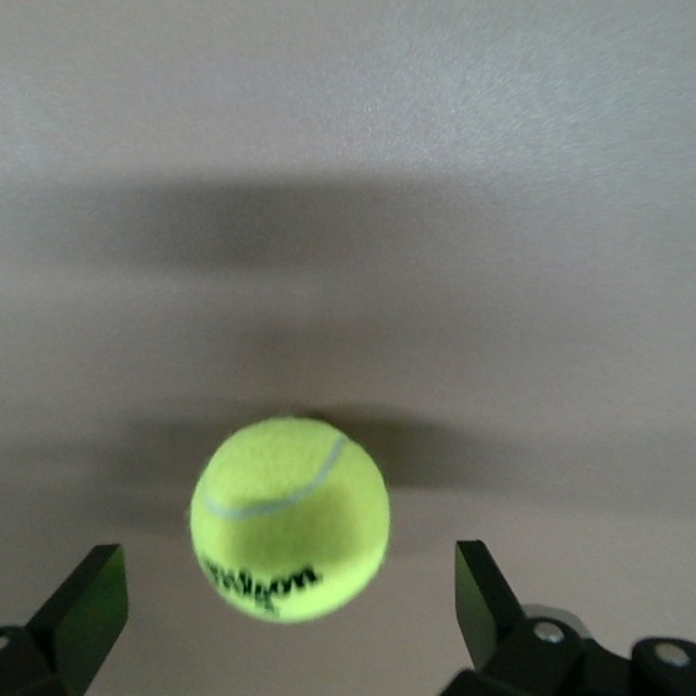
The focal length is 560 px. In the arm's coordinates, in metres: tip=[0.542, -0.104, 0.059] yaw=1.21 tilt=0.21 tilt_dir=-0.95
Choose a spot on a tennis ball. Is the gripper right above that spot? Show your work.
Tennis ball: pixel (290, 499)
Spot straight below the gripper: (293, 546)
Gap right in the image ≈ -0.002 m
Gap up in the image ≈ 0.011 m
Image right, in the arm's axes = (cos(yaw), sin(yaw)) = (cos(1.21), sin(1.21)) = (0.353, 0.936)
Image up, in the arm's axes = (-sin(yaw), cos(yaw)) = (-0.936, 0.353)
Move = gap right × image right + gap up × image up = -0.002 × (0.353, 0.936) + 0.011 × (-0.936, 0.353) = (-0.011, 0.002) m
New position = tip + move = (0.542, -0.104) + (-0.011, 0.002) = (0.531, -0.102) m
Length of the move = √((-0.011)² + 0.002²) = 0.011 m
Lined up (within 0.02 m)? 0.011 < 0.02, so yes
